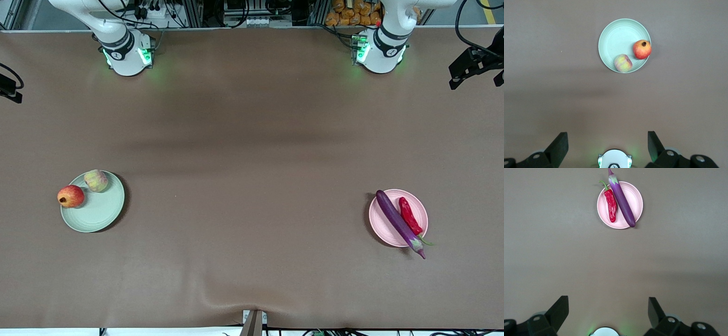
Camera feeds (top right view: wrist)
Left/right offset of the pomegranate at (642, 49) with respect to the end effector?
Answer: 11.3 cm right
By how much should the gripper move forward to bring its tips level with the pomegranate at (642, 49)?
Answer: 37.8 cm
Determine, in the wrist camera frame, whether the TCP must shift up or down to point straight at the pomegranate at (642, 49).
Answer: up
